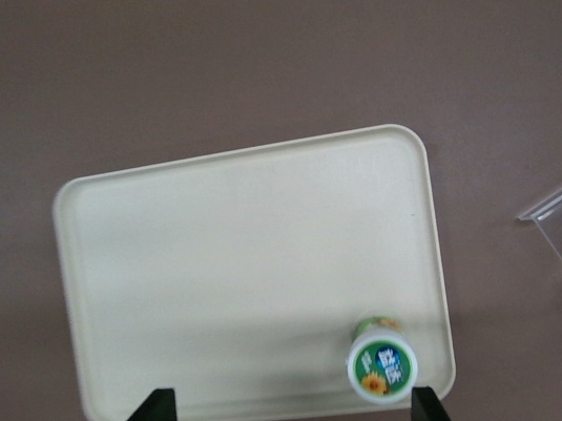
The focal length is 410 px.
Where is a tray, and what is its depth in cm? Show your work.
Position in the image: (245, 262)
Opposite edges: (69, 316), (440, 259)
Size in the image = √((440 − 69)² + (316 − 259)²) = 375 px
Actual size ≈ 37.7 cm
Depth = focal length × actual size ÷ size in the image = 410 × 37.7 ÷ 375 = 41.2 cm
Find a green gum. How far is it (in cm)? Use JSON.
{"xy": [381, 362], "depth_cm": 31.3}
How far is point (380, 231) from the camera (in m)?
0.377
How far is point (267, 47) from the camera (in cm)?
38.5
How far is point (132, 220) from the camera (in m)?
0.403
